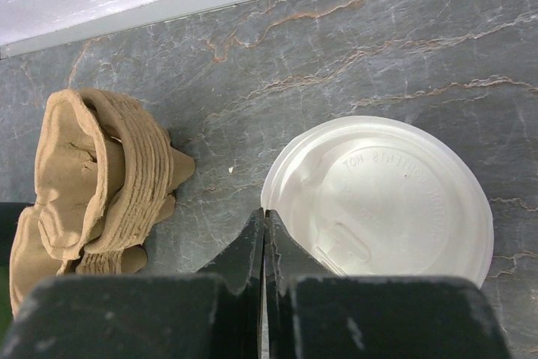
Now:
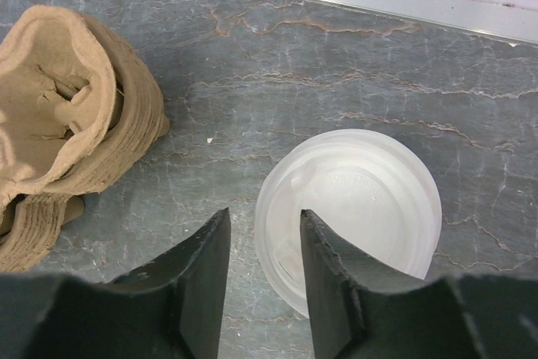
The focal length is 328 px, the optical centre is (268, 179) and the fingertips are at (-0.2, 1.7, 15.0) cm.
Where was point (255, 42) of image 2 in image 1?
[250, 57]
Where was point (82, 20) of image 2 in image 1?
[78, 94]
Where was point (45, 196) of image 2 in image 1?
[97, 256]
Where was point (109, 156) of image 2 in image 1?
[126, 211]
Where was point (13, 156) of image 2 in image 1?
[61, 227]
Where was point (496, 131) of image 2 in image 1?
out of view
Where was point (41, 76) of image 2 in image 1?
[76, 151]
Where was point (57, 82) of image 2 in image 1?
[91, 151]
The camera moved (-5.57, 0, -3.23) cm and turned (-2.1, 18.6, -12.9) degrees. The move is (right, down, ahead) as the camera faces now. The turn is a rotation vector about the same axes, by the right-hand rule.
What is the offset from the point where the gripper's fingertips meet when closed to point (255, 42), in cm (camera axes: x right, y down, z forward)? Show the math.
Match in image 1: (250, 57)
Lens distortion: small
With the camera's turn undone = (250, 57) rotated by (2.1, -18.6, 12.9) degrees = (170, 22)
Disparity in x = 170 - 255 = -85 px
Pixels from centre = 170 - 268 = -98 px
Depth = (focal length × move right - pixels from centre × move ahead) / disparity = (328 × (-5.57) - (-98) × (-3.23)) / (-85) = (-1826.96 - 316.54) / (-85) = -2143.5 / (-85) = 25.2 cm
Right of the camera = (x - centre x) × depth / focal length = (255 - 268) × 25.2 / 328 = -1.0 cm
Down from the camera = (y - centre y) × depth / focal length = (42 - 179) × 25.2 / 328 = -10.5 cm
From the fingertips = (right, down, depth) - fingertips = (-1.0, -10.5, 25.2) - (-0.2, 1.7, 15.0) = (-0.8, -12.2, 10.2) cm
Is that point where the fingertips would close? no
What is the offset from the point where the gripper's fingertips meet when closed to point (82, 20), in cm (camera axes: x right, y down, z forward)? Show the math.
Match in image 1: (78, 94)
Lens distortion: small
With the camera's turn undone = (78, 94) rotated by (2.1, -18.6, 12.9) degrees = (-71, -14)
Disparity in x = -71 - 82 = -153 px
Pixels from centre = -71 - 268 = -339 px
Depth = (focal length × move right - pixels from centre × move ahead) / disparity = (328 × (-5.57) - (-339) × (-3.23)) / (-153) = (-1826.96 - 1094.97) / (-153) = -2921.93 / (-153) = 19.1 cm
Right of the camera ≈ -10.9 cm
Down from the camera ≈ -9.4 cm
From the fingertips = (right, down, depth) - fingertips = (-10.9, -9.4, 19.1) - (-0.2, 1.7, 15.0) = (-10.7, -11.1, 4.1) cm
Is that point where the fingertips would close? no
